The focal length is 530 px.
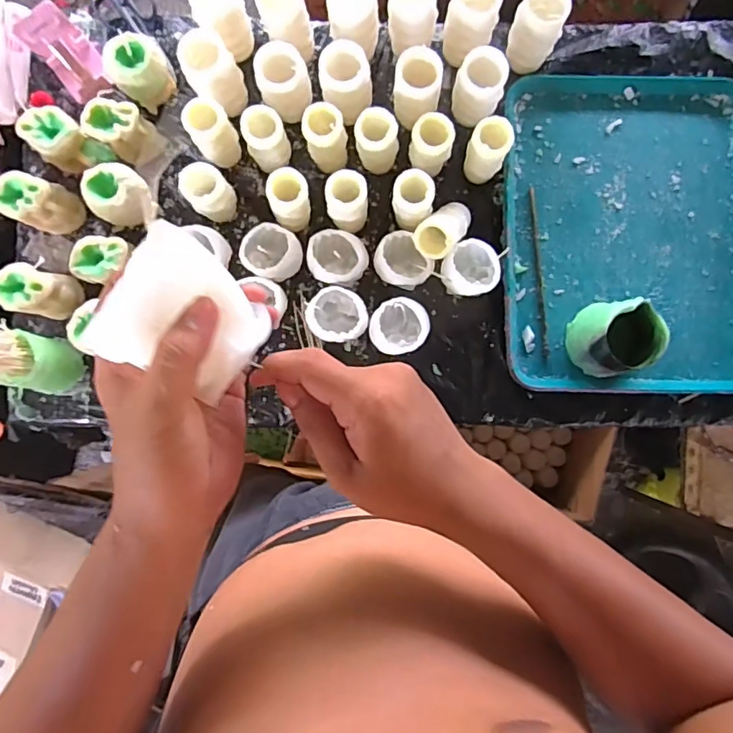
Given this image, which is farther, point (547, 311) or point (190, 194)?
point (547, 311)

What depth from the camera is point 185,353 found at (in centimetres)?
25.7

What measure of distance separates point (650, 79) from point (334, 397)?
0.723 metres

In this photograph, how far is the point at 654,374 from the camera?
2.305 feet

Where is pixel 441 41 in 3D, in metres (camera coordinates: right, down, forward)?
(0.109, -0.466, 0.723)

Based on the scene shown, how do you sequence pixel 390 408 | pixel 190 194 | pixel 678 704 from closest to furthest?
pixel 390 408
pixel 678 704
pixel 190 194

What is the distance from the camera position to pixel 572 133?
713 millimetres

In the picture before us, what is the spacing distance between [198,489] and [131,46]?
25.13 inches

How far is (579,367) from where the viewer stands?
70.0 cm

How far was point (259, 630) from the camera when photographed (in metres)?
0.343

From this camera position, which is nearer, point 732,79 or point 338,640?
point 338,640

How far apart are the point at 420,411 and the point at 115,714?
9.43 inches

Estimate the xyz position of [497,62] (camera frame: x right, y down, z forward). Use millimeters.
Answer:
(161, -374, 618)

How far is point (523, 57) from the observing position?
69.1cm

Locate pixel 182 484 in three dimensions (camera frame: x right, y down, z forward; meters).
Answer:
(-0.094, 0.060, 0.282)

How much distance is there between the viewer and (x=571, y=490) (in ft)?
3.900

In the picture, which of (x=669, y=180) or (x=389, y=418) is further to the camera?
(x=669, y=180)

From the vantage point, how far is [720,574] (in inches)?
52.55

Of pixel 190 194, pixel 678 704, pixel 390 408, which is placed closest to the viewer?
pixel 390 408

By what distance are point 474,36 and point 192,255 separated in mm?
580

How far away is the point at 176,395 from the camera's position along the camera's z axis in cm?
26.5

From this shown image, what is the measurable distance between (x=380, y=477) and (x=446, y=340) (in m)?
0.448

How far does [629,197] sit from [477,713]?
2.191 ft
